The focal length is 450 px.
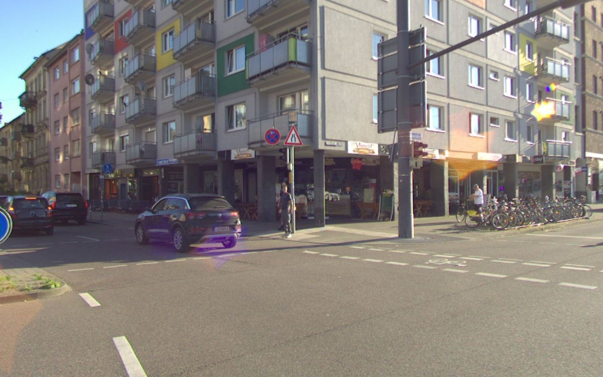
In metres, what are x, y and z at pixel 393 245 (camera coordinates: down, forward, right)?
(1.69, 13.91, 2.79)

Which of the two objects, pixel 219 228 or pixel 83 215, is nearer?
pixel 219 228

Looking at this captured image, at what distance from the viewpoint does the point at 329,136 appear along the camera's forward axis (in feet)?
60.6

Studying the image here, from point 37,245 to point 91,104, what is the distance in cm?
2775

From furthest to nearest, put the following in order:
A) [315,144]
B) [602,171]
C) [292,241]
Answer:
[602,171], [315,144], [292,241]

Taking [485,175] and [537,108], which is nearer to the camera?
[485,175]

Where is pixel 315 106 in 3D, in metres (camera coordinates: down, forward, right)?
(-3.17, 18.15, 0.55)

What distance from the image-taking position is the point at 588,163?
130ft

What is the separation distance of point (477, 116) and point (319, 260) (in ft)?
65.1

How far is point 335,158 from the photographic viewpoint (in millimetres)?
22415

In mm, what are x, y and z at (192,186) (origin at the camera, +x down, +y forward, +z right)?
(-112, 26743, -6503)

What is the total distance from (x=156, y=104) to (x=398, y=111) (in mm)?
18982

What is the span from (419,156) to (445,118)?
414 inches

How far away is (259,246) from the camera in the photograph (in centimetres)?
1408

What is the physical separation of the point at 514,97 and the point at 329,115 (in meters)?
17.7

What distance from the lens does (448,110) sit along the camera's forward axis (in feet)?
80.8

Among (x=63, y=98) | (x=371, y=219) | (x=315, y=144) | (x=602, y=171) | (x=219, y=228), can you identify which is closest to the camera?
(x=219, y=228)

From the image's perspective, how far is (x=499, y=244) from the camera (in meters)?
14.1

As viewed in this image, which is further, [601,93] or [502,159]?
[601,93]

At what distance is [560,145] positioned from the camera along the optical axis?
32925 millimetres

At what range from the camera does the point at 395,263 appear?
1025 centimetres

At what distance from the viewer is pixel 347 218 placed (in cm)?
2302

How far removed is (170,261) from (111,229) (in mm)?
12864
